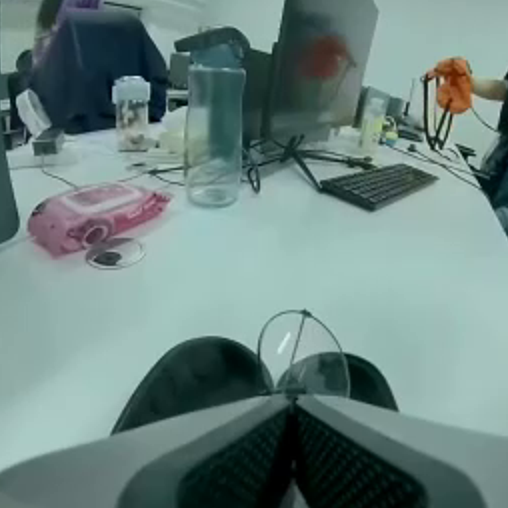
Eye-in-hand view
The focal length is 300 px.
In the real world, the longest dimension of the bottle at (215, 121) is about 19.2 cm.
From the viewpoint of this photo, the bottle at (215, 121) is 39.0 cm away.
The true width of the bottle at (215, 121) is 7.6 cm.
